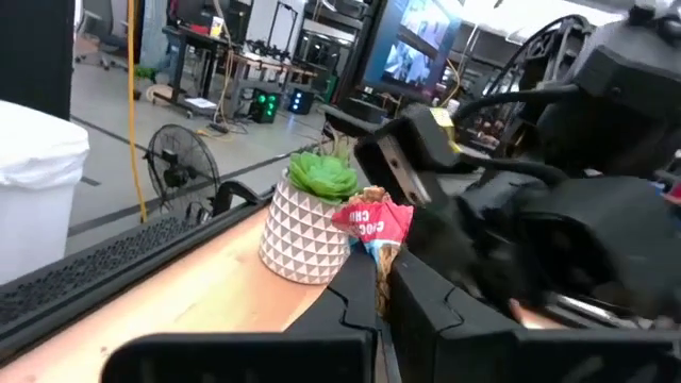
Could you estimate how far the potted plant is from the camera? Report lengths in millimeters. 430
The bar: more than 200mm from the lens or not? no
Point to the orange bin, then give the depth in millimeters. not in frame
